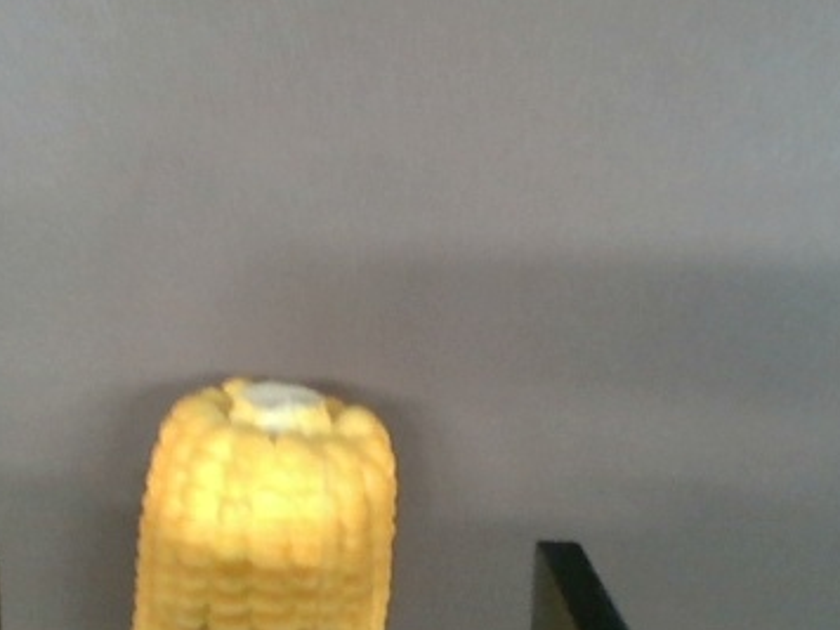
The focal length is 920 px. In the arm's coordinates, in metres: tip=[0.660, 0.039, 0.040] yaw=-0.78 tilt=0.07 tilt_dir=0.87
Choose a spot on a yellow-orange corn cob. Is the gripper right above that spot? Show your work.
Yellow-orange corn cob: pixel (263, 593)
Spot straight below the gripper: (273, 562)
Error right in the image ~ -0.002 m
Error up in the image ~ -0.005 m
Image right, in the arm's axes = (cos(yaw), sin(yaw)) = (cos(-0.78), sin(-0.78)) = (0.711, -0.703)
Image up, in the arm's axes = (-sin(yaw), cos(yaw)) = (0.703, 0.711)
Move = error right * image right + error up * image up = -0.002 * (0.711, -0.703) + (-0.005) * (0.703, 0.711) = (-0.005, -0.002) m
New position = tip + move = (0.660, 0.039) + (-0.005, -0.002) = (0.655, 0.037) m
Distance to move = sqrt((-0.005)**2 + (-0.002)**2) = 0.005 m
Lined up (within 0.02 m)? 0.005 < 0.02, so yes
